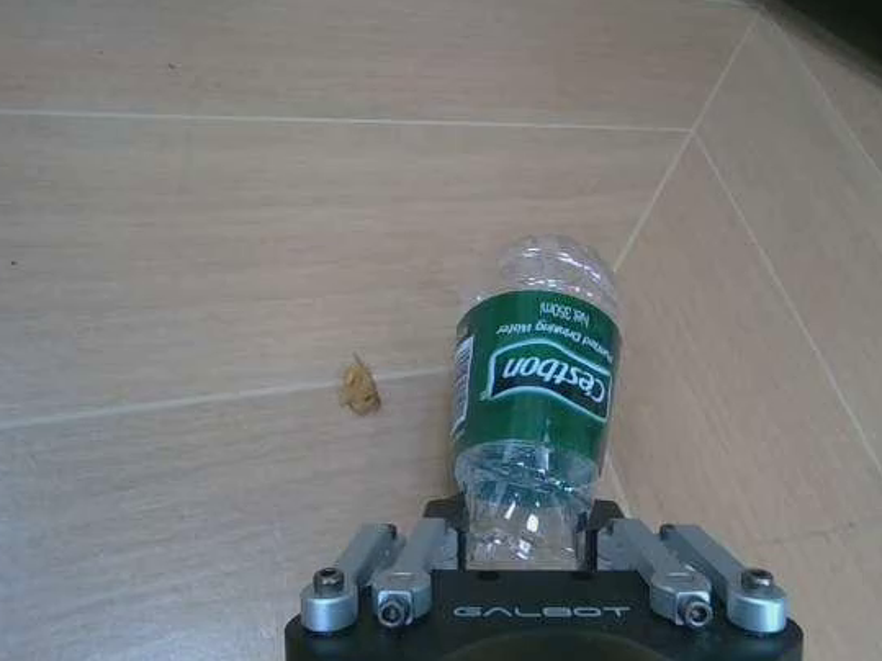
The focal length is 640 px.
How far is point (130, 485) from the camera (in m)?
0.209
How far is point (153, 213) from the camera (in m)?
0.257
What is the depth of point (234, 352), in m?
0.240
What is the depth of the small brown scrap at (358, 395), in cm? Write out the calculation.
Physical size ~ 2.0 cm
Opposite edges: (349, 364), (364, 414)
Size in pixels = sqrt((364 - 349)**2 + (414 - 364)**2) = 52 px
Depth = focal length * physical size / size in pixels = 640 * 2.0 / 52 = 24.6 cm
